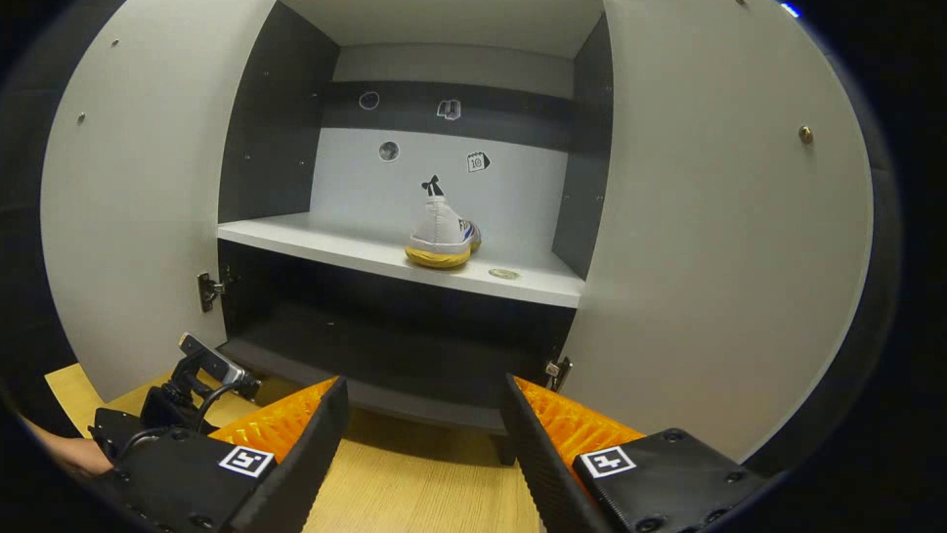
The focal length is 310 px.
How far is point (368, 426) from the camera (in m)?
0.407
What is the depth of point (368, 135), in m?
0.547
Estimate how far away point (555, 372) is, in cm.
28.2
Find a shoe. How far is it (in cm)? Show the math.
Location: (446, 238)
Edge pixels: (406, 253), (456, 213)
Span in pixels = √((456 - 406)² + (253 - 213)²) = 64 px
Actual span ≈ 6.7 cm
Distance = focal length · actual span / span in pixels = 310 · 6.7 / 64 = 32.5 cm
